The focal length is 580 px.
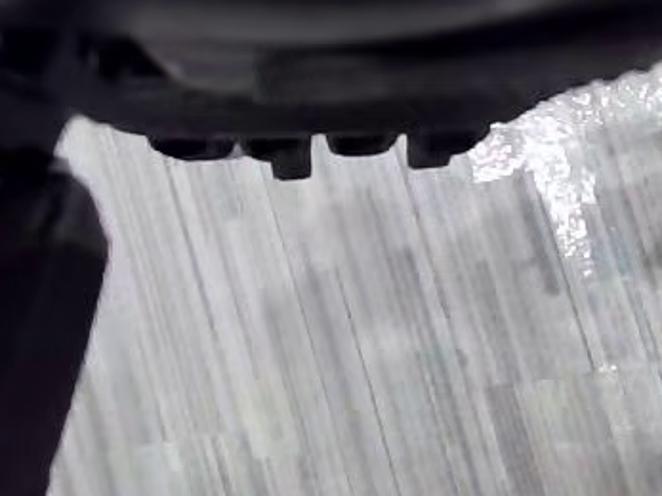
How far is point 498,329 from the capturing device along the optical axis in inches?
26.26

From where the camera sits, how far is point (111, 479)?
889 millimetres

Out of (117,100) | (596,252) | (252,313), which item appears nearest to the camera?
(117,100)

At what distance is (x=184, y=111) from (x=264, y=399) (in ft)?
2.455

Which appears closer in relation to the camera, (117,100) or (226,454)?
(117,100)

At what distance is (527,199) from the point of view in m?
0.645

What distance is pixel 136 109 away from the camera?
6.7cm

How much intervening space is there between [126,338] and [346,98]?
86.7cm

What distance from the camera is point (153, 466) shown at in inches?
33.74

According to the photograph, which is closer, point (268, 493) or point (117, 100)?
point (117, 100)

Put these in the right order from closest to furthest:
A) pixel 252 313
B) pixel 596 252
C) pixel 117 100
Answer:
1. pixel 117 100
2. pixel 596 252
3. pixel 252 313

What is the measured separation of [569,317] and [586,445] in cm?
13.9

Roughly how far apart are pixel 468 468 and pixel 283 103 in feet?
2.294

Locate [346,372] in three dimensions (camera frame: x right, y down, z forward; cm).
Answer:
(1.9, 15.9, 73.3)

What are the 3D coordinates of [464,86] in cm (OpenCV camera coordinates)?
(1.5, -1.8, 6.7)

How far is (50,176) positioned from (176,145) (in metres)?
0.034

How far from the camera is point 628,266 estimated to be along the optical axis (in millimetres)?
619

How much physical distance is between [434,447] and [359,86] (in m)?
0.697

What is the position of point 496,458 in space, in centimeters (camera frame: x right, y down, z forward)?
(18.7, 24.2, 67.9)

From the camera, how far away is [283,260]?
29.61 inches

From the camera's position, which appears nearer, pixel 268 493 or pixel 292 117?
pixel 292 117

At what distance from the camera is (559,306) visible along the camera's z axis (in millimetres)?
644

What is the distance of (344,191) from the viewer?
0.715 m
